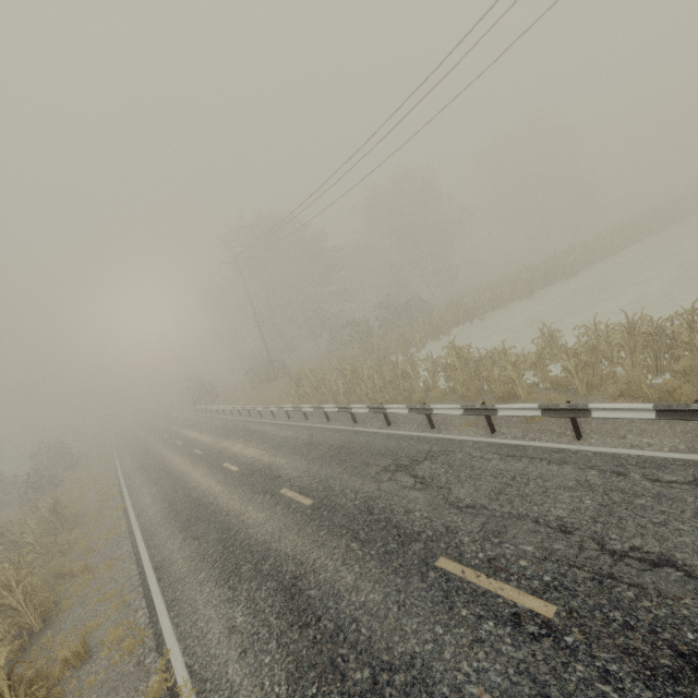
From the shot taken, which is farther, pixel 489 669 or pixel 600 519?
pixel 600 519

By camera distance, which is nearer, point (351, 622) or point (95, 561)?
point (351, 622)

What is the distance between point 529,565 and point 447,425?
5.74m

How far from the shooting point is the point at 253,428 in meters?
19.2

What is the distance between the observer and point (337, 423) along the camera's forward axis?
1475 cm

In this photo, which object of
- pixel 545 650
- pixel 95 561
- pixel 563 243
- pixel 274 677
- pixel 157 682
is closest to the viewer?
pixel 545 650

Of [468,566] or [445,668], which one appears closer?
[445,668]

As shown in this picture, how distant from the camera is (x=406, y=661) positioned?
4305 mm

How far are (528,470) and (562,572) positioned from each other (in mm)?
2418

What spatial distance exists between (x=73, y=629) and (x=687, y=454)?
13.3m

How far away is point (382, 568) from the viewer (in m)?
5.86

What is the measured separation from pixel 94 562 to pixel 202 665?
28.3 feet

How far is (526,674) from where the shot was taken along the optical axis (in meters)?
3.69

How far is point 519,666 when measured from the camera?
12.4 ft

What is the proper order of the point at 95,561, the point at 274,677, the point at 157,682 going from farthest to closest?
the point at 95,561
the point at 157,682
the point at 274,677

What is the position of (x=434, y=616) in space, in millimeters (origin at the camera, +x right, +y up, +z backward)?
(1152, -3602, -4695)

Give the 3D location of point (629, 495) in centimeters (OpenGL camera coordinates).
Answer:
(428, -224, -532)

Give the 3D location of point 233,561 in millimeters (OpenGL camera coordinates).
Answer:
(-2598, -4789, -7879)

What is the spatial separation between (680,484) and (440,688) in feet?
14.7

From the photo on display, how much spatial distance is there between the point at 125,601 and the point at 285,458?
18.5ft
